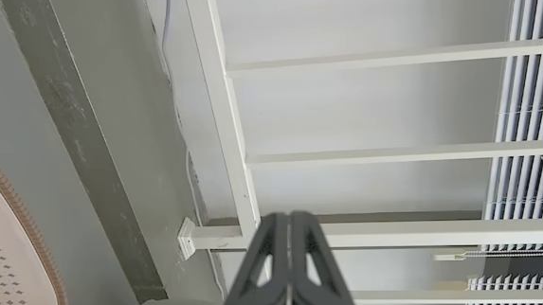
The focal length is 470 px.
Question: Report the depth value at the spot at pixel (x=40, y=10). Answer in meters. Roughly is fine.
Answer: It's about 0.66 m away.

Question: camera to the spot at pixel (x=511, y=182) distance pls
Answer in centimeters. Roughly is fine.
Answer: About 92 cm from the camera.

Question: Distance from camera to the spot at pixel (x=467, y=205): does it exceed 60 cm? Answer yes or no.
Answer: yes

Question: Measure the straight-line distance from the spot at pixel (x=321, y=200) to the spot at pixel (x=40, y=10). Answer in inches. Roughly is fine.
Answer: It comes to 28 in.

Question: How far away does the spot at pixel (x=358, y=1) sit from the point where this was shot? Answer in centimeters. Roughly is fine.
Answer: 92 cm, roughly.

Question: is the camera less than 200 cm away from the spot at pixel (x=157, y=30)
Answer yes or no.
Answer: yes

